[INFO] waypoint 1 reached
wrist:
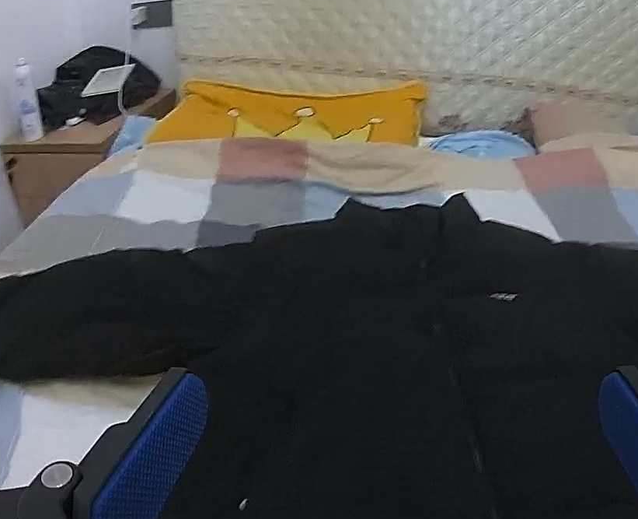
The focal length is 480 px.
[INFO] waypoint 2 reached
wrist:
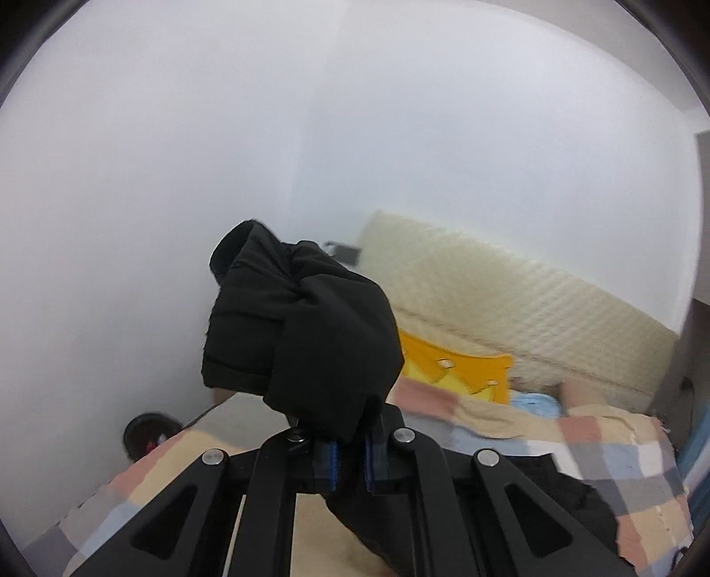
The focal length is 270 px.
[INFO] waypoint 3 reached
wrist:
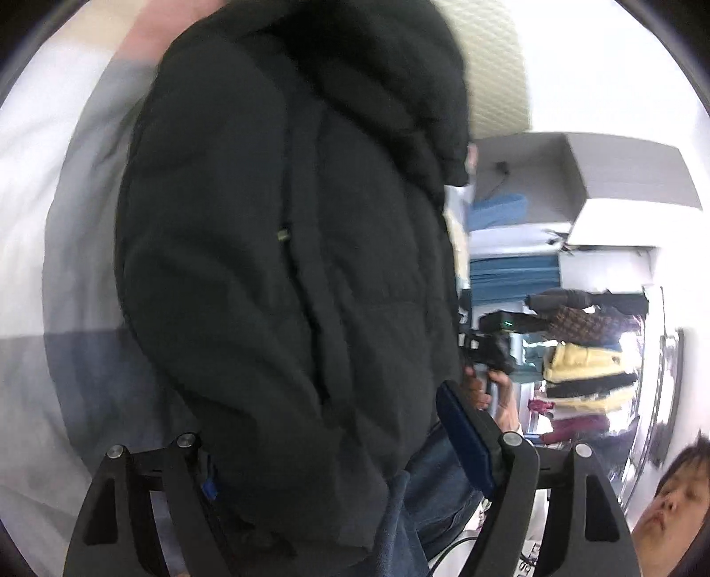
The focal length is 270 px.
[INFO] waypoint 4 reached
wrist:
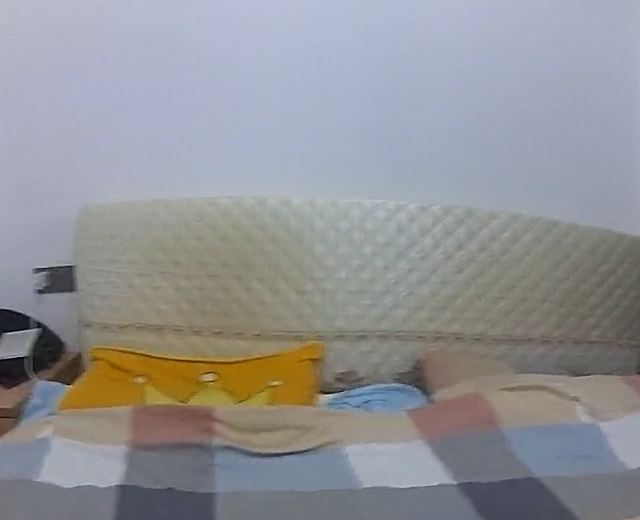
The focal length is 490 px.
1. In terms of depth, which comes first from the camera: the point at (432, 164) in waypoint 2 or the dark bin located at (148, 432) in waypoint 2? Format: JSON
{"value": "dark bin located at (148, 432) in waypoint 2"}
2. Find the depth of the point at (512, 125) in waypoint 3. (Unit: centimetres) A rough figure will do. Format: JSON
{"value_cm": 101}
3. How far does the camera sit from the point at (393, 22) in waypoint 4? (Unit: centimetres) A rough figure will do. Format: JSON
{"value_cm": 132}
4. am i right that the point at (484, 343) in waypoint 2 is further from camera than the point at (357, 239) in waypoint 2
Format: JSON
{"value": false}
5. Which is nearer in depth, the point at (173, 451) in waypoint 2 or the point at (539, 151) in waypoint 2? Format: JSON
{"value": "point at (173, 451) in waypoint 2"}
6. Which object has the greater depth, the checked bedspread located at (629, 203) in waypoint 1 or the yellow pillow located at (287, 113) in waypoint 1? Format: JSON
{"value": "yellow pillow"}
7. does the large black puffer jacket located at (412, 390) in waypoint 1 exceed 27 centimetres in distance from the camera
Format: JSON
{"value": true}
